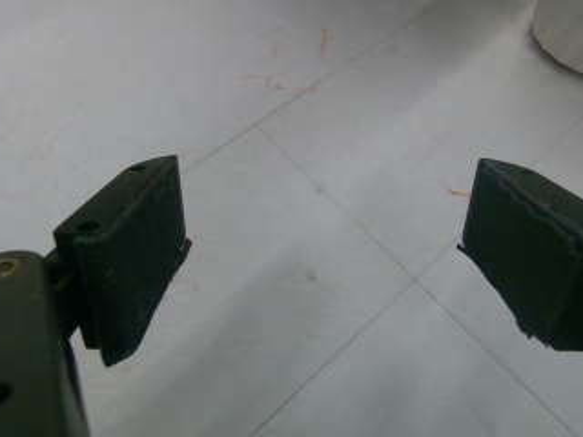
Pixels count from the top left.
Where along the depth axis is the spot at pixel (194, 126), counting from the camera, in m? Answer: It's about 0.170 m away.
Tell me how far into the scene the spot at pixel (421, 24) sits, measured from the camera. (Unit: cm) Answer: It's 19.5 cm away.
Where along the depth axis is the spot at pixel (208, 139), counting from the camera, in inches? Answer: The camera is 6.6 in from the spot at pixel (208, 139).
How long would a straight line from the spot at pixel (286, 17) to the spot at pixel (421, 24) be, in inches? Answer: That's roughly 2.7 in.
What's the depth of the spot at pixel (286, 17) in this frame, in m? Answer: Estimated at 0.200 m.
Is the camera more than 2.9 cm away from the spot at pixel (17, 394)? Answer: Yes.
